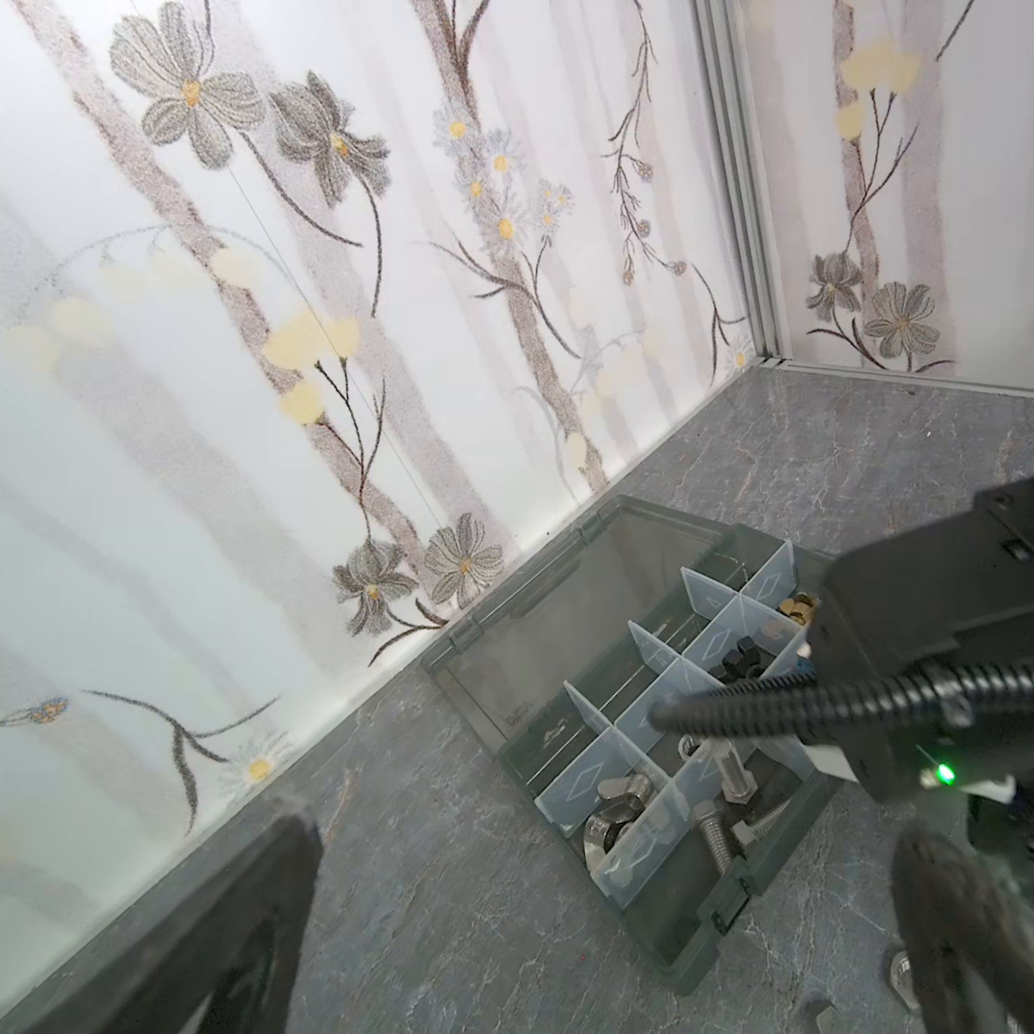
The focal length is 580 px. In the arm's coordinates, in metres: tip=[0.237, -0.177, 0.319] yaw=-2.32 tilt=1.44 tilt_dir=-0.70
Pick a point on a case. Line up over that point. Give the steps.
Case: at (706, 931)
Where the gripper would land: below the image
Offset right in the image ≈ -0.028 m
Offset up in the image ≈ 0.093 m
Image right, in the arm's axes = (cos(yaw), sin(yaw)) = (cos(-2.32), sin(-2.32)) = (-0.681, -0.732)
Image up, in the arm's axes = (-sin(yaw), cos(yaw)) = (0.732, -0.681)
Move = offset right × image right + offset up × image up = -0.028 × (-0.681, -0.732) + 0.093 × (0.732, -0.681) = (0.087, -0.043) m
New position = tip + move = (0.237, -0.177) + (0.087, -0.043) = (0.324, -0.220) m
Distance to move = √(0.087² + (-0.043)²) = 0.097 m
Lined up to begin with (within 0.02 m)? 0.097 ≥ 0.02, so no
